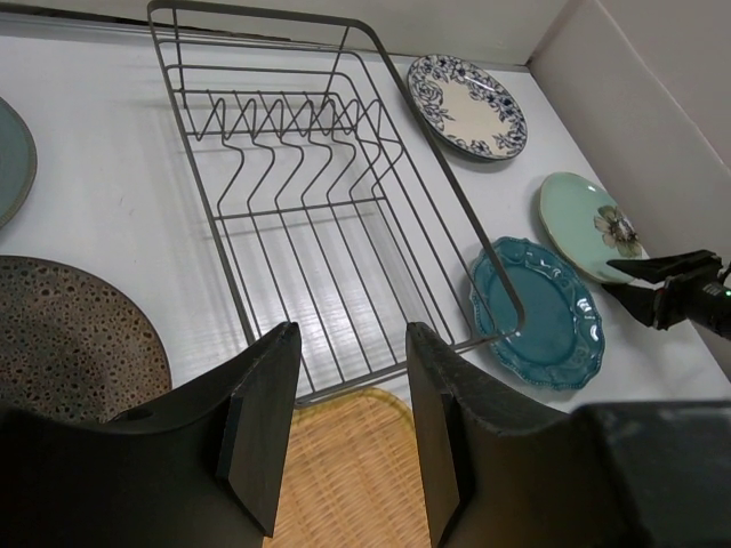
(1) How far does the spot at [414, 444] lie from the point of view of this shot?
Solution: About 42.0 cm.
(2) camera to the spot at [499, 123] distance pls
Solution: About 73.1 cm.
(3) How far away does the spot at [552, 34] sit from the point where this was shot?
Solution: About 86.0 cm.
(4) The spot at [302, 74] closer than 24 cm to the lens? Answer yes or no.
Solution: No.
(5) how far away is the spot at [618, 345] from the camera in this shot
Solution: About 60.8 cm.
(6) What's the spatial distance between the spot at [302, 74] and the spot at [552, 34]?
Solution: About 54.9 cm.
